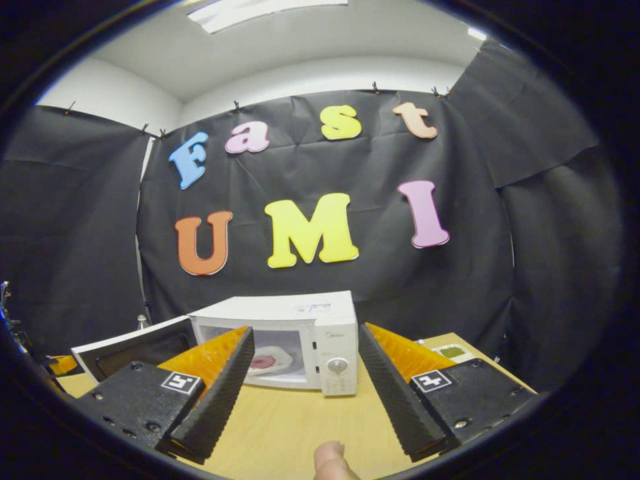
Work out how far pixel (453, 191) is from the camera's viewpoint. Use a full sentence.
From where the picture was taken, pixel (453, 191) is about 79.1 cm away.

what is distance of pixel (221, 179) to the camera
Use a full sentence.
Pixel (221, 179) has a depth from the camera of 88.0 cm.

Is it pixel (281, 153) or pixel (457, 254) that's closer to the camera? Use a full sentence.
Of pixel (281, 153) and pixel (457, 254), the lower depth value goes to pixel (457, 254).

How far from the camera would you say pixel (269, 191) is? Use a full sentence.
The depth of pixel (269, 191) is 87.5 cm.

